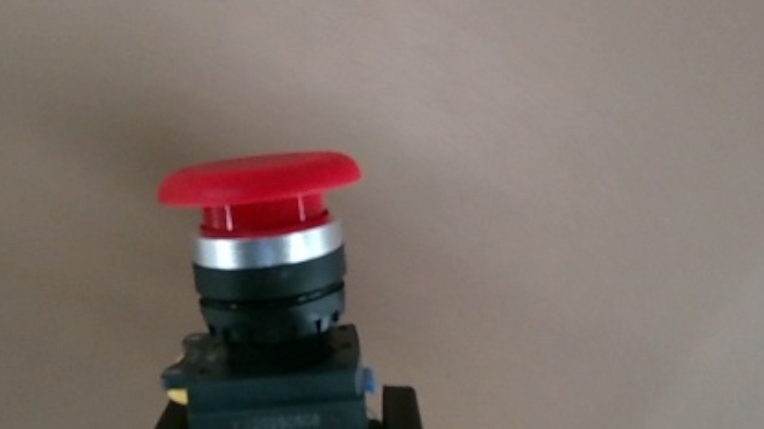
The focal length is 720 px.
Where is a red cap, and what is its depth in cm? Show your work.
Position in the image: (266, 194)
Opposite edges: (167, 205), (332, 188)
Span in the image = √((332 − 167)² + (205 − 188)²) = 166 px
Actual span ≈ 3.2 cm
Distance = focal length × actual span / span in the image = 720 × 3.2 / 166 = 13.9 cm
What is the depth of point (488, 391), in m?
0.341
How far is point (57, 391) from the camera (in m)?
0.331
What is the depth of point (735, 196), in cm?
33.3
